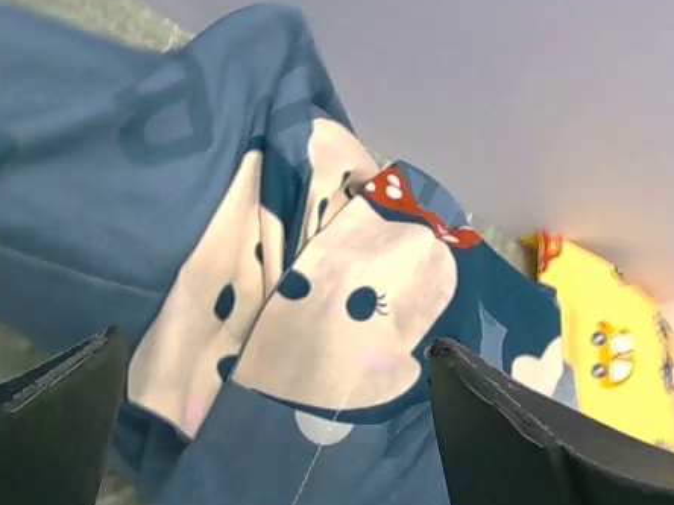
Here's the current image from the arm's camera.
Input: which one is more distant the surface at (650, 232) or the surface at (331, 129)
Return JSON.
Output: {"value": "surface at (650, 232)"}
